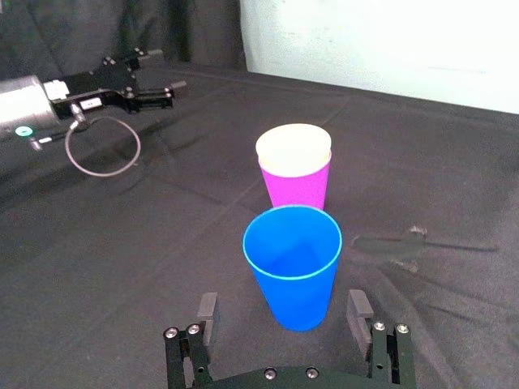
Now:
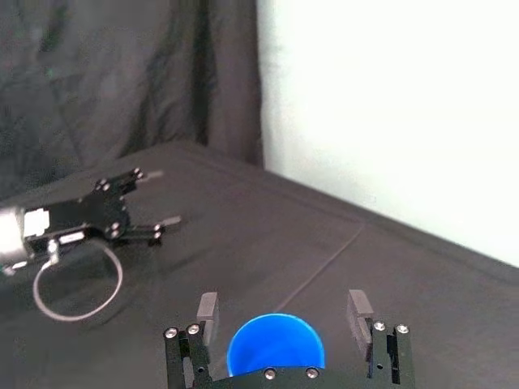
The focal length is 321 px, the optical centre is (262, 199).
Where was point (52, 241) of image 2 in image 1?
[74, 105]
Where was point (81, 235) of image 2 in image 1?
[99, 101]
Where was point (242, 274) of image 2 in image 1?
[245, 143]
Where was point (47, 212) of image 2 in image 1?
[63, 82]
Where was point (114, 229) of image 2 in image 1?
[129, 91]
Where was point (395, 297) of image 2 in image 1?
[380, 140]
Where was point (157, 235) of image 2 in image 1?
[169, 95]
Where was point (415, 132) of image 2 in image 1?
[391, 22]
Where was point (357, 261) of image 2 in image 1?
[345, 122]
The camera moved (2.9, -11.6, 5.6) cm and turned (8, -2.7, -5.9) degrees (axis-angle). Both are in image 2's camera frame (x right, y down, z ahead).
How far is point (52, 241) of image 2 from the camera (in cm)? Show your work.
Same point in image 1: (74, 105)
Lens distortion: small
With the camera's turn undone = (74, 105) rotated by (-8, 2.7, 5.9) degrees = (107, 137)
Disparity in y = 137 − 241 = -104 px
Pixels from centre = 137 − 199 = -62 px
Depth = (focal length × move down − pixels from centre × move ahead) / disparity = (321 × (-11.6) − (-62) × 5.6) / (-104) = (-3723.6 − (-347.2)) / (-104) = -3376.4 / (-104) = 32.5 cm
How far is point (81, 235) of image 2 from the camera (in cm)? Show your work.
Same point in image 1: (99, 101)
Lens distortion: small
With the camera's turn undone = (99, 101) rotated by (-8, 2.7, 5.9) degrees = (131, 135)
Disparity in y = 135 − 235 = -100 px
Pixels from centre = 135 − 199 = -64 px
Depth = (focal length × move down − pixels from centre × move ahead) / disparity = (321 × (-11.6) − (-64) × 5.6) / (-100) = (-3723.6 − (-358.4)) / (-100) = -3365.2 / (-100) = 33.7 cm
